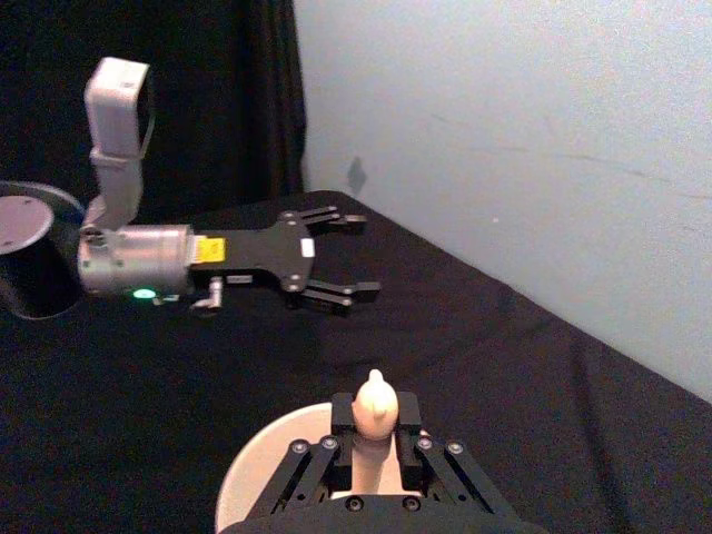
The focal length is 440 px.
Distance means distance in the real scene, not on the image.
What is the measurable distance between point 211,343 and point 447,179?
14.70 inches

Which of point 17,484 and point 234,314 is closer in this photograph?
point 17,484

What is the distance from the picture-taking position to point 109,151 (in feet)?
0.80

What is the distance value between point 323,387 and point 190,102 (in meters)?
0.68

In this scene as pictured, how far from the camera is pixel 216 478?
0.32 metres

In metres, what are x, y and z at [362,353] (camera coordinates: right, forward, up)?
(0.009, 0.449, -0.088)

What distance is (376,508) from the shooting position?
96 mm

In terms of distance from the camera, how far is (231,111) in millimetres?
896

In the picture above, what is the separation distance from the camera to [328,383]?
41.3 cm

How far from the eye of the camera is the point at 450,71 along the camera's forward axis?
54.9 cm

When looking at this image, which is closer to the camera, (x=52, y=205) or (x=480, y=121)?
(x=52, y=205)

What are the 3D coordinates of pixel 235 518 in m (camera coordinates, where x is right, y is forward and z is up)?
(-0.064, 0.236, -0.137)

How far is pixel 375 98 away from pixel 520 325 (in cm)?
42.7

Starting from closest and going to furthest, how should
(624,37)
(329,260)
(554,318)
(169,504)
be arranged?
(169,504) → (624,37) → (554,318) → (329,260)

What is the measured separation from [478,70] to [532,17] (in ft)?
0.28

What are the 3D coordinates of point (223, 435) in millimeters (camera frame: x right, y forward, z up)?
(-107, 358, -138)

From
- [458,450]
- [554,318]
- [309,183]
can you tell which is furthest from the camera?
[309,183]

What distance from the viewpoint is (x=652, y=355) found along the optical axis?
419 mm

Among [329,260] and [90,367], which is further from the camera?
[329,260]

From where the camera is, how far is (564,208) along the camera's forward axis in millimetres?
461

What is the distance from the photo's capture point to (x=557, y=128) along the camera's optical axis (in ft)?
1.46

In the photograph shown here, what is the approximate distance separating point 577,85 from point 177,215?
782mm

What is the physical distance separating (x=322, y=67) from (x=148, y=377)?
0.64m
